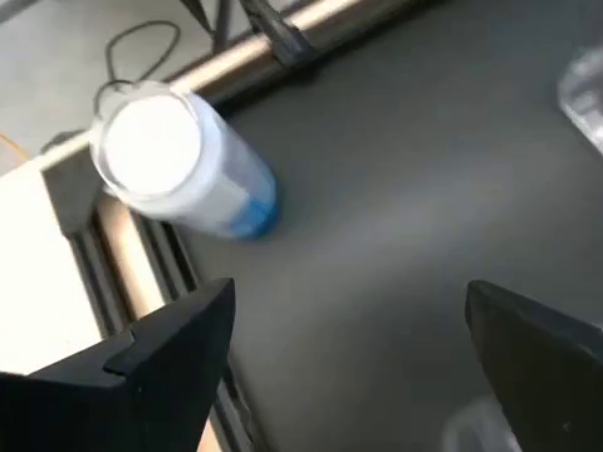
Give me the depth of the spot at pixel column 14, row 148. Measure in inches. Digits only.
53.7
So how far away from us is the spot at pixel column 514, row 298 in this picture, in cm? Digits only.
9.0
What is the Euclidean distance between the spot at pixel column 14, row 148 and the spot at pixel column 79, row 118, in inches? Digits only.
9.9
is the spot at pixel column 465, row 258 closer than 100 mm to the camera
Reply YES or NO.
NO
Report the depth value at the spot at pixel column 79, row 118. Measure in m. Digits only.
1.330
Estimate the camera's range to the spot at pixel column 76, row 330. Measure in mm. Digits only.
308
